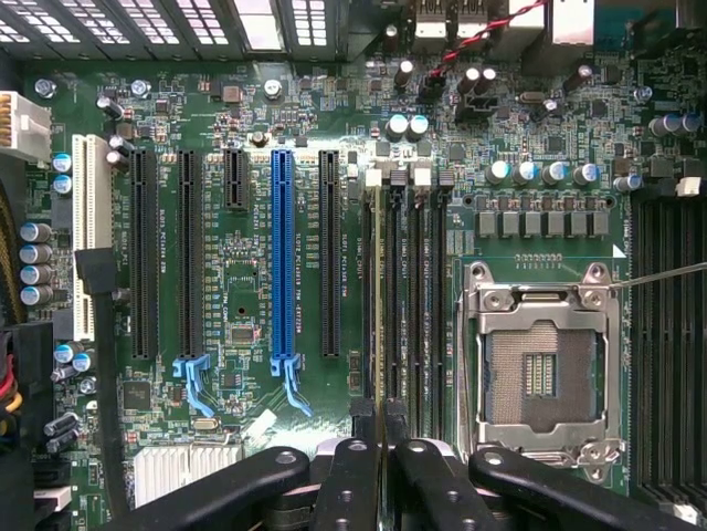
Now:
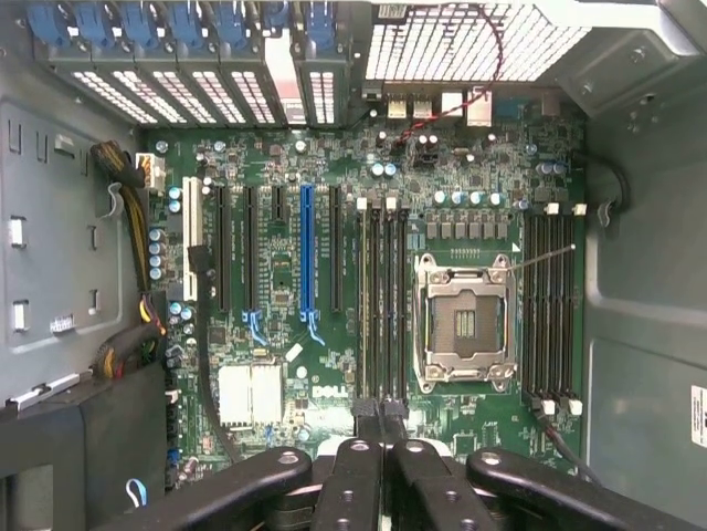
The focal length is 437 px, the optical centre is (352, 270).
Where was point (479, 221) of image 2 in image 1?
[562, 209]
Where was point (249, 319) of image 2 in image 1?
[184, 372]
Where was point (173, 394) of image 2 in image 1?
[61, 495]
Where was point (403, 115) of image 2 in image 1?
[442, 33]
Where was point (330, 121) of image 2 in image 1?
[321, 42]
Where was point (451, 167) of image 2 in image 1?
[515, 123]
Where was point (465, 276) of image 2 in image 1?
[540, 298]
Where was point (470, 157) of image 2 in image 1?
[549, 104]
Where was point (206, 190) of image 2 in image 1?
[113, 157]
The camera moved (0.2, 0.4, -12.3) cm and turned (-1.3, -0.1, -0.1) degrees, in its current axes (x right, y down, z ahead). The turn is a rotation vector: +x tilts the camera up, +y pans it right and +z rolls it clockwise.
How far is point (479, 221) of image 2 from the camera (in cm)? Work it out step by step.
In image 1: (562, 209)
Lens distortion: small
With the camera's turn undone = (562, 209) rotated by (1.3, 0.1, 0.1) degrees = (564, 199)
Shift in x = 564 - 479 = 85 px
Pixels from centre = 564 - 352 = 212 px
Depth = (focal length * move right - pixels from centre * move ahead) / shift = (437 * 0.2 - 212 * (-12.3)) / 85 = (87.4 - (-2607.6)) / 85 = 2695 / 85 = 31.7 cm
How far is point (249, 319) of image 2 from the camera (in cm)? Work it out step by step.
In image 1: (184, 372)
Lens distortion: small
With the camera's turn undone = (184, 372) rotated by (1.3, 0.1, 0.1) degrees = (186, 361)
Shift in x = 186 - 249 = -63 px
Pixels from centre = 186 - 352 = -166 px
Depth = (focal length * move right - pixels from centre * move ahead) / shift = (437 * 0.2 - (-166) * (-12.3)) / (-63) = (87.4 - 2041.8) / (-63) = -1954.4 / (-63) = 31.0 cm
